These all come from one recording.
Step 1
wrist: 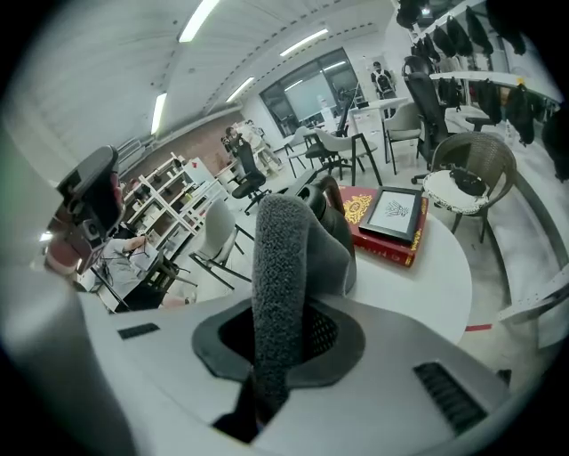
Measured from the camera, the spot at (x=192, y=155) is 3.51 m away.
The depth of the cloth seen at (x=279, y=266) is 0.07 m.
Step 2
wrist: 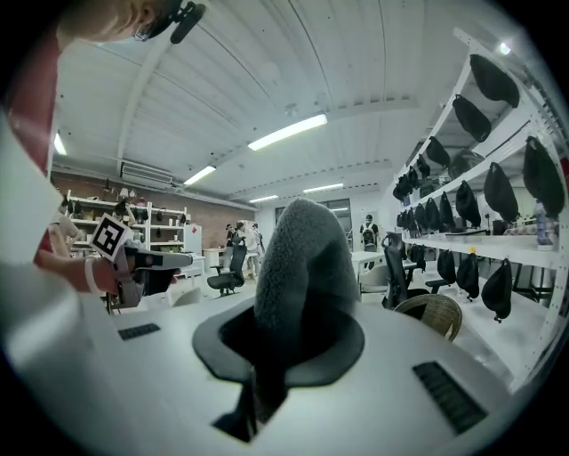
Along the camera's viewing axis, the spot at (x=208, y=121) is 1.62 m out.
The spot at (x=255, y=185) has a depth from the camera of 4.43 m.
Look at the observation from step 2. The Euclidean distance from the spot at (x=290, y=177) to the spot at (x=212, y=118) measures 2.69 m.
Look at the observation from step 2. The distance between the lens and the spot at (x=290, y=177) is 3.94 m.
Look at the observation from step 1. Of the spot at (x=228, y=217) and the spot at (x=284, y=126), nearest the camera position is the spot at (x=228, y=217).
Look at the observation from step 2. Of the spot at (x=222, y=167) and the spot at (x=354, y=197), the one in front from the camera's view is the spot at (x=222, y=167).
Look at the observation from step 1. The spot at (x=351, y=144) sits 1.03 m from the camera.
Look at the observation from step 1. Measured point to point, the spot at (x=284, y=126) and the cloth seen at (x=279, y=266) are 6.41 m apart.
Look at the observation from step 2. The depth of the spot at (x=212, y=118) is 1.58 m.
